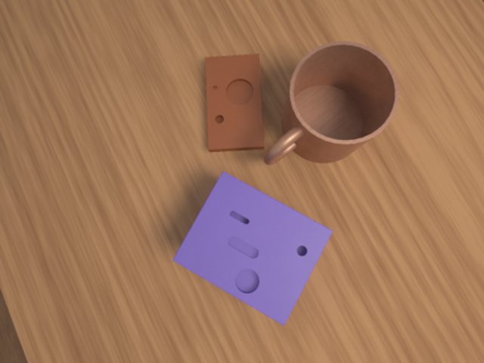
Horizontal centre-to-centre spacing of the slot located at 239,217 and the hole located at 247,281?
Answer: ~5.0 centimetres
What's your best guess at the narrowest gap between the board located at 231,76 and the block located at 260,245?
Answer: ~3.1 centimetres
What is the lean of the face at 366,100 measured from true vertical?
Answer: ~0 degrees
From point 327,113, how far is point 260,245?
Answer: ~15.9 centimetres
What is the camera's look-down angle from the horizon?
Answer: ~82 degrees
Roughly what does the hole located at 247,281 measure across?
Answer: ~1.9 centimetres
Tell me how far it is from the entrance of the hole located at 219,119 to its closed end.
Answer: ~0.8 centimetres
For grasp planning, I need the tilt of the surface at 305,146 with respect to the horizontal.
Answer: ~90 degrees
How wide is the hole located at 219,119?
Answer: ~0.9 centimetres
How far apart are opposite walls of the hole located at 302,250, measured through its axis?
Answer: ~0.8 centimetres
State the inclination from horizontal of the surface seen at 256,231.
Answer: ~0 degrees
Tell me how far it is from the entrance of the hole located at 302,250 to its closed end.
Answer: ~0.9 centimetres
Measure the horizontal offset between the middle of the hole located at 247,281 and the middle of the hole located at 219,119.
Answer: ~15.3 centimetres
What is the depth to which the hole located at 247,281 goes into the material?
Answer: ~0.6 centimetres
